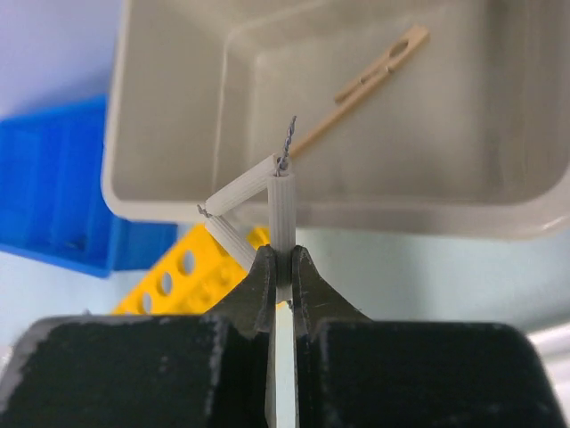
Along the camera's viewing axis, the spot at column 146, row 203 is 9 in out.
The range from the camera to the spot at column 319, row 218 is 7 in.
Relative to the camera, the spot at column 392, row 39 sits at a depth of 12 in.
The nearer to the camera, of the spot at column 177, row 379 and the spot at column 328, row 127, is the spot at column 177, row 379.
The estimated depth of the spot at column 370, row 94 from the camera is 12 in.
